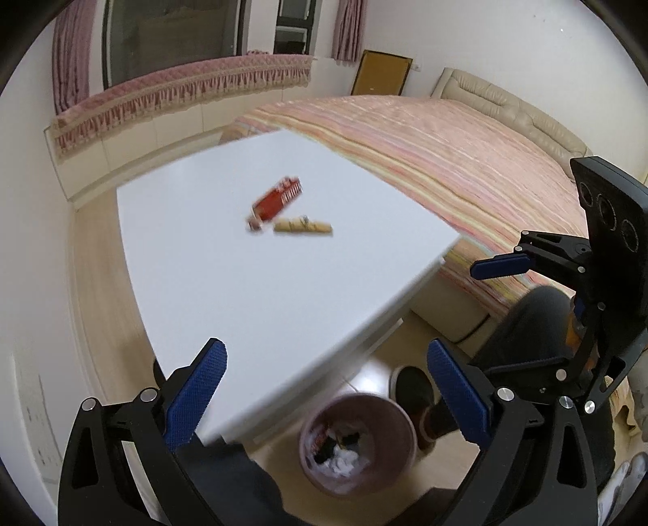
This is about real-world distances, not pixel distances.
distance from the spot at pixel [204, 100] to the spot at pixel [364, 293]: 66.3 inches
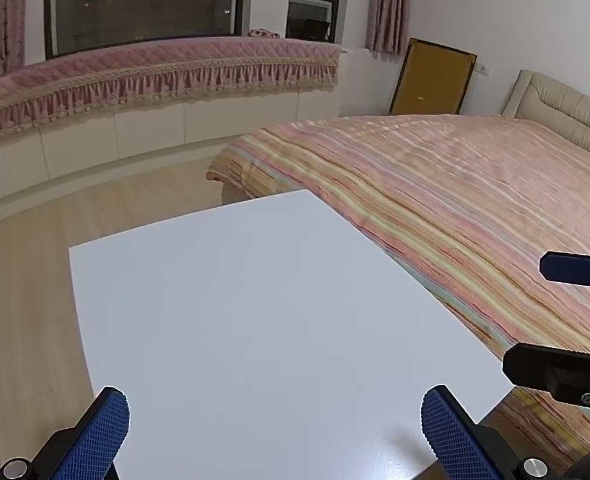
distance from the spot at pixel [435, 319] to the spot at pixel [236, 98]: 64.8 inches
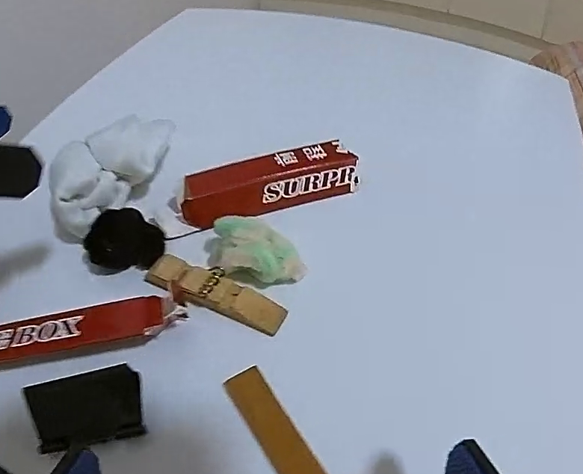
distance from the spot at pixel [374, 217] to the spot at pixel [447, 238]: 1.3 inches
